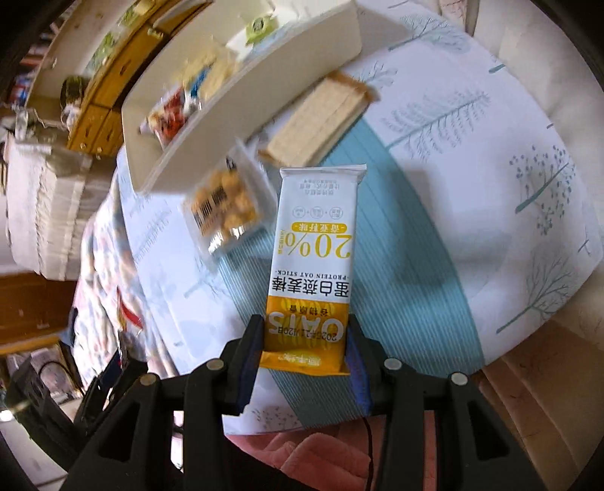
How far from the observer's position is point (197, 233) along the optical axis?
198 mm

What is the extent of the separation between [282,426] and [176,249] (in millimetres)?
270

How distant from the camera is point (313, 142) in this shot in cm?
17.5

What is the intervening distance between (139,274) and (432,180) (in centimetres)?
43.5

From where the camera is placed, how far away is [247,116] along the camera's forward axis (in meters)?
0.179

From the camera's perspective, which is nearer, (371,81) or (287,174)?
(287,174)

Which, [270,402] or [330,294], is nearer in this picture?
[330,294]

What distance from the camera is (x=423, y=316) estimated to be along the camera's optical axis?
0.172 metres

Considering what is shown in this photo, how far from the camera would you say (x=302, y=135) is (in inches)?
6.72

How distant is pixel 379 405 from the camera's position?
6.1cm

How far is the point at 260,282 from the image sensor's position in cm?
23.0

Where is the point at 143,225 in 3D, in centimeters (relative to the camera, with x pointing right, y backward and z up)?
(-26.3, -31.4, 5.7)

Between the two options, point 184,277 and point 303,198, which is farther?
point 184,277

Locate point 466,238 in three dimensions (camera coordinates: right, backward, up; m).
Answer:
(0.134, -0.154, 0.017)

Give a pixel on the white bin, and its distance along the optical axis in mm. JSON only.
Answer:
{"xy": [242, 102], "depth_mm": 161}

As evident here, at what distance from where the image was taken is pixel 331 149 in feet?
0.626

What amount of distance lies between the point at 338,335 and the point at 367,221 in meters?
0.112

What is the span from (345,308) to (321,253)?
28 mm
